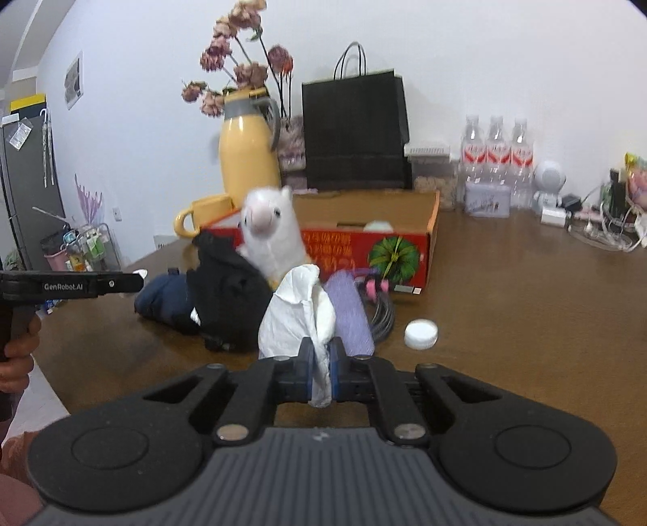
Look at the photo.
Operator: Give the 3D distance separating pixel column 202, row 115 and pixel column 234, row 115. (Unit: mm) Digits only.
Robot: 461
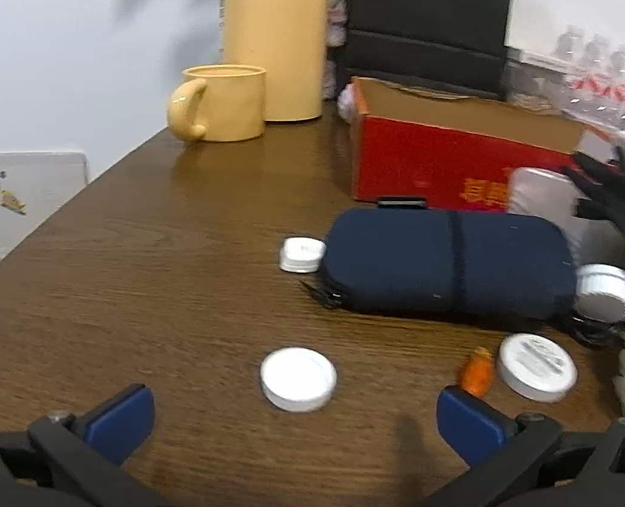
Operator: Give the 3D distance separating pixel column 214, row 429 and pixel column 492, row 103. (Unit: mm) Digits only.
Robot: 509
